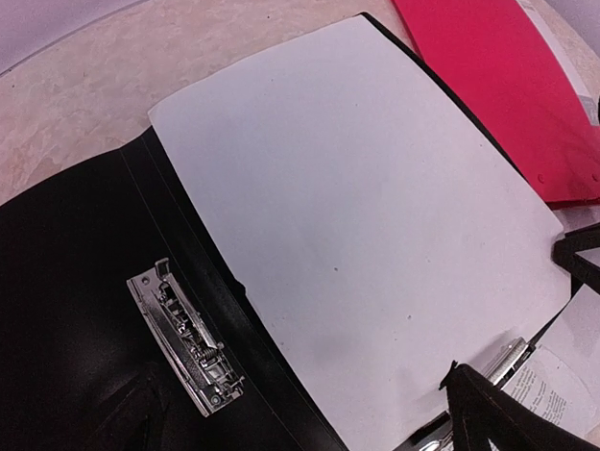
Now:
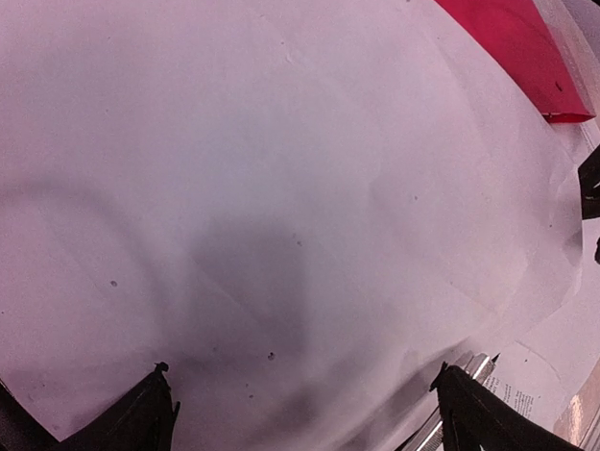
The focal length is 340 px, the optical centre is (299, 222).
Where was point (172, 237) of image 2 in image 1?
[365, 256]
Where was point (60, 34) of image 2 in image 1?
[302, 148]
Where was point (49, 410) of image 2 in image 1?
[284, 334]
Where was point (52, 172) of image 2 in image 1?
[306, 220]
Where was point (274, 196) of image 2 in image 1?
[411, 244]
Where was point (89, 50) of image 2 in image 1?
[320, 161]
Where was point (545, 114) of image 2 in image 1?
[580, 199]
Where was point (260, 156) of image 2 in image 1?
[406, 224]
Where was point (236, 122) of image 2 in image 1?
[395, 207]
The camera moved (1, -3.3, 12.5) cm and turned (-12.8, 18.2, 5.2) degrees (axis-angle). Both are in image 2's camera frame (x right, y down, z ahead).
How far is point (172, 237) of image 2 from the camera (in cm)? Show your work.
Same point in image 1: (365, 256)
Lens distortion: too large to triangulate
Estimated depth ≈ 9.7 cm
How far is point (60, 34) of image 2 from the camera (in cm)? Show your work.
Same point in image 1: (302, 148)
Lens distortion: too large to triangulate
Estimated depth ≈ 9.1 cm
